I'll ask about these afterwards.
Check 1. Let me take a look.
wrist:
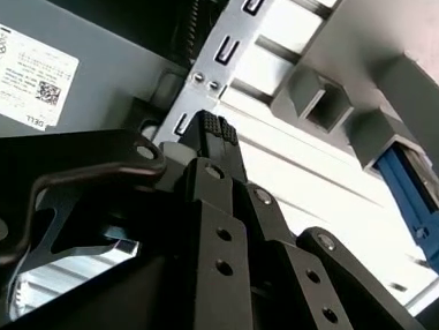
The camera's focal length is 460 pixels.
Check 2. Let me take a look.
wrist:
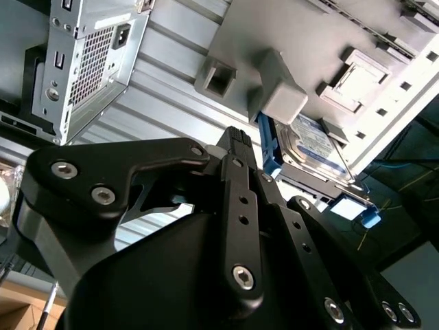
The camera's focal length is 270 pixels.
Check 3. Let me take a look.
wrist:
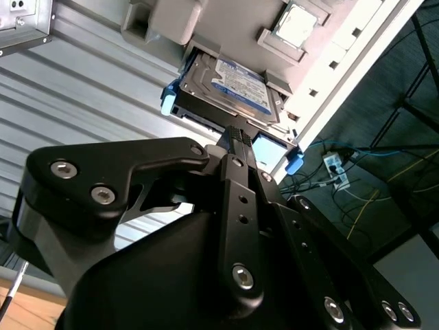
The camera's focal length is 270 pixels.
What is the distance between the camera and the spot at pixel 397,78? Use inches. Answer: ~43.9 in
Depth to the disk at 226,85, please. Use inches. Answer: ~9.5 in
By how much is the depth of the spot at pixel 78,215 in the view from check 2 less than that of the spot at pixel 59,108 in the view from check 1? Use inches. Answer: 5.6 in
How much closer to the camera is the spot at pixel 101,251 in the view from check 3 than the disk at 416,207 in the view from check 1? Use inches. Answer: 9.4 in
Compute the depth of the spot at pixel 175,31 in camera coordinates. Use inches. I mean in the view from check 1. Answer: ~9.2 in
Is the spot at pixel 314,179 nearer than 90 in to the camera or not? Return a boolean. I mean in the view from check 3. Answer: true
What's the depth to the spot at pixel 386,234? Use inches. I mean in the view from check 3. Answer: ~62.7 in
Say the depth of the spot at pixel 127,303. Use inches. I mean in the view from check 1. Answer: ~3.0 in
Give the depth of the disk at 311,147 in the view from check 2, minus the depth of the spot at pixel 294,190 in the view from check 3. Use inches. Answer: -46.7 in
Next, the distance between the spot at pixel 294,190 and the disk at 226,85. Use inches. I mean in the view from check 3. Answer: ~51.4 in
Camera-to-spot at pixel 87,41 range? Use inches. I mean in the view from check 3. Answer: ~12.9 in
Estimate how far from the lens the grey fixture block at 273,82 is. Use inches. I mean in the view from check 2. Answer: ~8.5 in
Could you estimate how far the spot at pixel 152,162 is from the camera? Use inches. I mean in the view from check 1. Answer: ~4.4 in
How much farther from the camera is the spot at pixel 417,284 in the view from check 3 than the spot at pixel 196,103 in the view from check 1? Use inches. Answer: 48.4 in
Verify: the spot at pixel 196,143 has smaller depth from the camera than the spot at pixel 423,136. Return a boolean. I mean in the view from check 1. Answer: true
